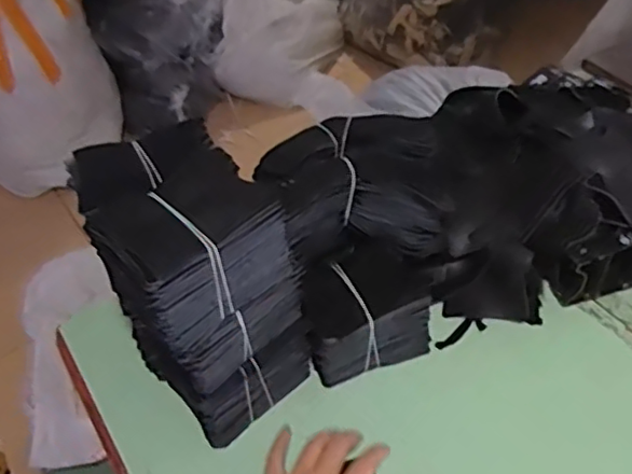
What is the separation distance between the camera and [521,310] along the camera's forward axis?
2.351 feet

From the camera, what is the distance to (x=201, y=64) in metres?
2.091

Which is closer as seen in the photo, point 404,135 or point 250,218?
point 250,218

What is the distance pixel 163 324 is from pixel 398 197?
11.87 inches

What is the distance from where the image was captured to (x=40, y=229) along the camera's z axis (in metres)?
1.855

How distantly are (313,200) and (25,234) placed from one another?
1.485m

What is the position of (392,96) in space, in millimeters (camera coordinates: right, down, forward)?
(130, -241, 1096)

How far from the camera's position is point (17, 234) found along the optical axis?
1.857 metres

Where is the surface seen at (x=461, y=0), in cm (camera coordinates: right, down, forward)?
(50.6, -82.7, 223.2)

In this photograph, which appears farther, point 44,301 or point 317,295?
point 44,301

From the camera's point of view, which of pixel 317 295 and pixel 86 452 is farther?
pixel 86 452

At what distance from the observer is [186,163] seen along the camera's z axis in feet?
1.743

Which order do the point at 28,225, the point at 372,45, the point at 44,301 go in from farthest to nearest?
the point at 372,45 → the point at 28,225 → the point at 44,301

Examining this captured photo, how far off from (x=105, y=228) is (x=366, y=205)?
288 mm

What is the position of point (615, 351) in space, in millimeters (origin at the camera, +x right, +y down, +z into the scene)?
(325, 125, 694)

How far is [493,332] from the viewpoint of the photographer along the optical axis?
71.3cm

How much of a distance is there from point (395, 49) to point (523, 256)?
180.5 centimetres

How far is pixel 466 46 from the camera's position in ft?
7.510

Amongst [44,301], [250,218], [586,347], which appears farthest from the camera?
[44,301]

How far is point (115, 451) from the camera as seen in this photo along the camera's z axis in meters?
0.645

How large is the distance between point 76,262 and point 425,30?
4.707ft

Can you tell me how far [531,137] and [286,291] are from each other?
36.8 cm

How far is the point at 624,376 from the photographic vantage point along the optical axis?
67.2cm
